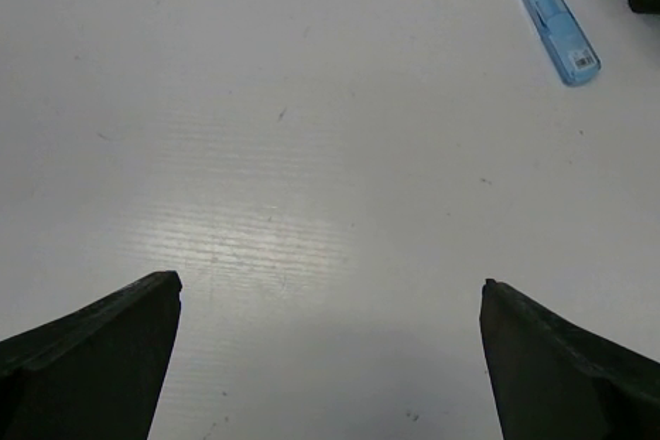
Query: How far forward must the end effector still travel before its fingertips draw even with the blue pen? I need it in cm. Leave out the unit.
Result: 24.7
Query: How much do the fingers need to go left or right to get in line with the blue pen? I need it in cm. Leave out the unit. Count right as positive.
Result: 15.6
